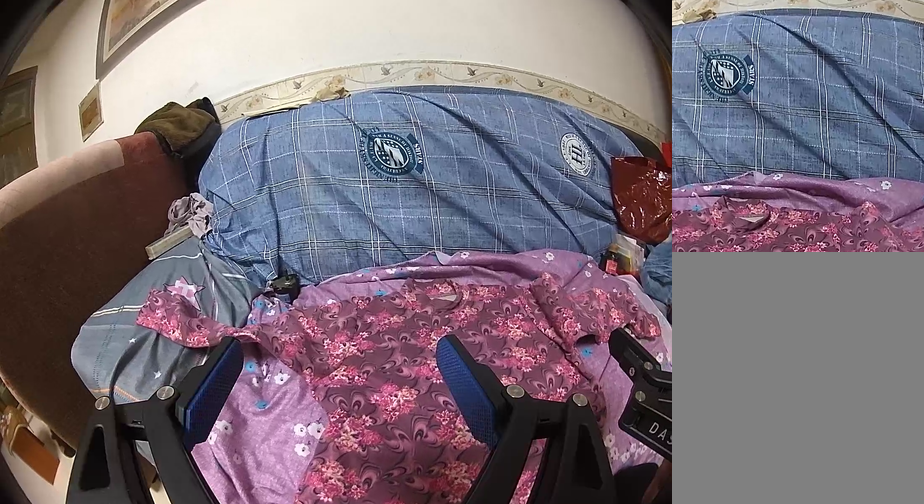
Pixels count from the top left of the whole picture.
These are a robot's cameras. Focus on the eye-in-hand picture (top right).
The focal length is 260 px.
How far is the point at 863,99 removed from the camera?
1.984ft

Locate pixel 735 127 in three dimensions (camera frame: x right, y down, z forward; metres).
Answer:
(-0.152, -0.001, 0.615)

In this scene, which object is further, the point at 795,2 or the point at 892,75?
the point at 795,2

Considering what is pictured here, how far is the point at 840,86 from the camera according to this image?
24.02 inches

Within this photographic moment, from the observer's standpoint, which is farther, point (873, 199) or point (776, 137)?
point (776, 137)

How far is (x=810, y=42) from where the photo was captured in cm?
62.6

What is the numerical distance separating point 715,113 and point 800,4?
478 mm

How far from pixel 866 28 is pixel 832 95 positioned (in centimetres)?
22.7

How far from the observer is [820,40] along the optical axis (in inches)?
24.47

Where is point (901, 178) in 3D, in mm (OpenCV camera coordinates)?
(251, 118, 579)

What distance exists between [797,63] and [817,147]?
0.212 meters

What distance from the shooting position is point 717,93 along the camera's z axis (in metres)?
0.627

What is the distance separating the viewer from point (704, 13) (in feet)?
2.385

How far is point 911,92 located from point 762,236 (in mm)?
483

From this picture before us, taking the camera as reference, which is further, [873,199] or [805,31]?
[805,31]

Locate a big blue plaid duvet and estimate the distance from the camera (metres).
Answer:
(808, 108), 0.609 metres

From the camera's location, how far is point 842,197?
0.481 meters

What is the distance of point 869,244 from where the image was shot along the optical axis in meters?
0.356
